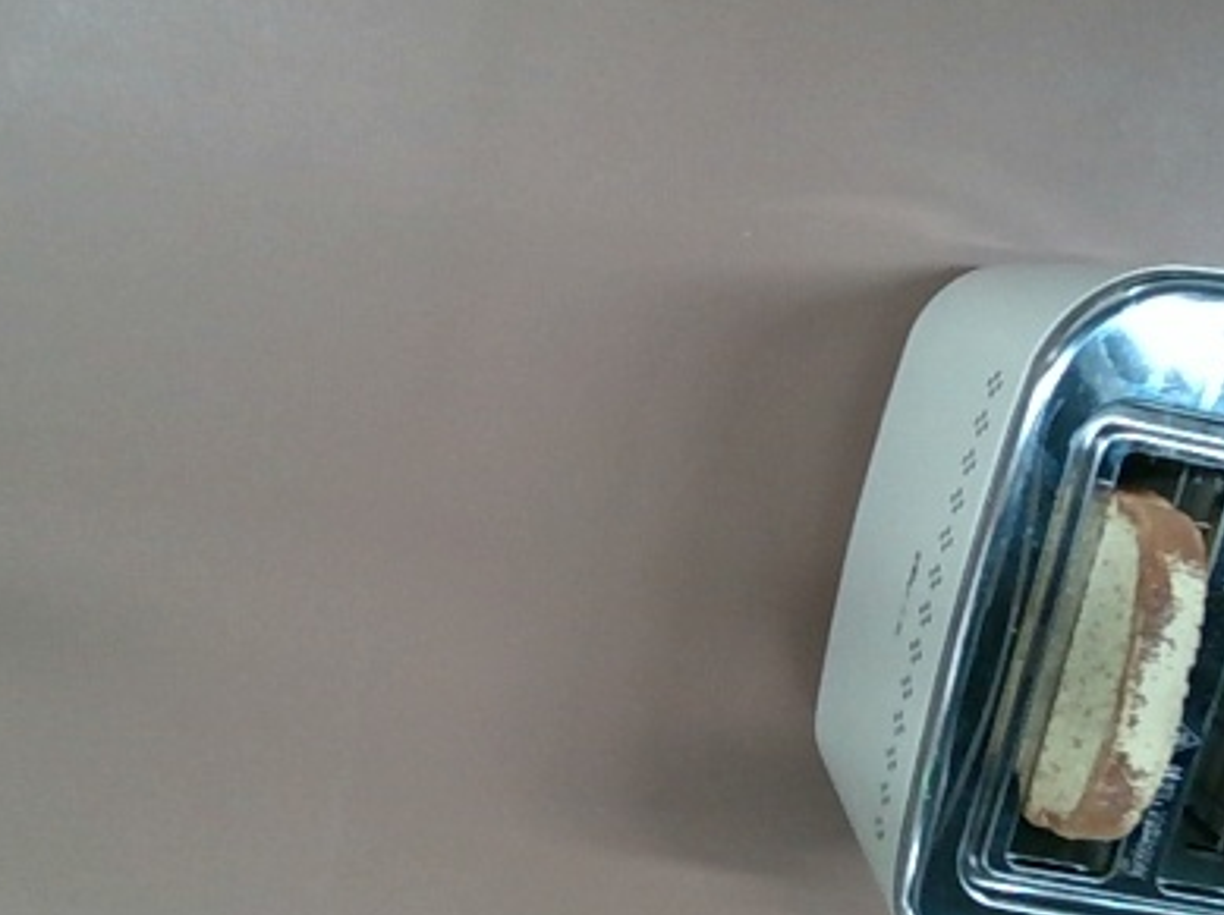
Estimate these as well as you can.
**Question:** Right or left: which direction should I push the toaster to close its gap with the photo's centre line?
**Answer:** left

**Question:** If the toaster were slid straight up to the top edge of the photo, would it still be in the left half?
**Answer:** no

